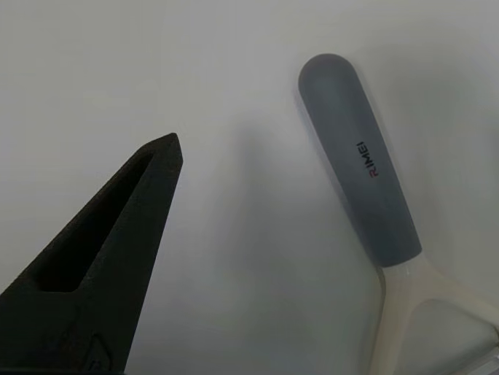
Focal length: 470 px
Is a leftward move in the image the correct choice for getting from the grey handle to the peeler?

no

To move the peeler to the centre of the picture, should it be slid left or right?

left

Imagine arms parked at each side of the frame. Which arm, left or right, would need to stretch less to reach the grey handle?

right

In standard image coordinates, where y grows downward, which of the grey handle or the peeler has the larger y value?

the peeler

